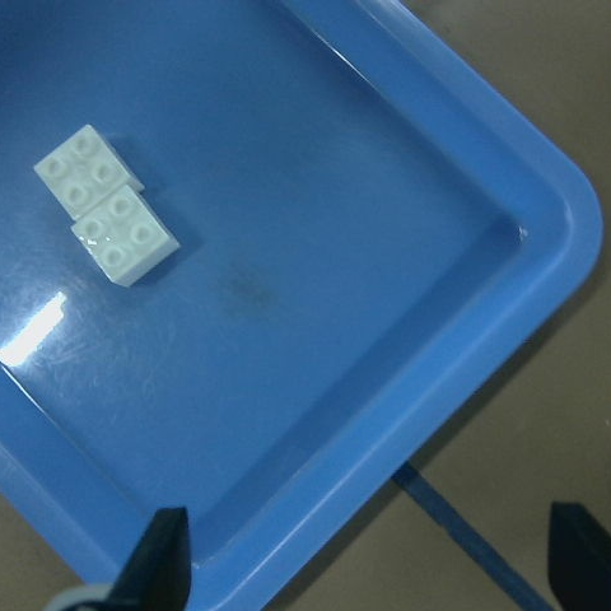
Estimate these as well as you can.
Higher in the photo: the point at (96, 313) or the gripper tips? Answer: The point at (96, 313) is higher in the photo.
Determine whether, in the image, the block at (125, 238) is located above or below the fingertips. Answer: In the image, the block at (125, 238) is above the fingertips.
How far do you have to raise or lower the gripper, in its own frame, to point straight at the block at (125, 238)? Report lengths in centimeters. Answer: It's 7.6 cm up.
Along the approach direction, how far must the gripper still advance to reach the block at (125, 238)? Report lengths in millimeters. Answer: Approx. 111 mm.
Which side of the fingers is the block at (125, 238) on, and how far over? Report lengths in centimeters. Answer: 9.9 cm to the left, approximately.
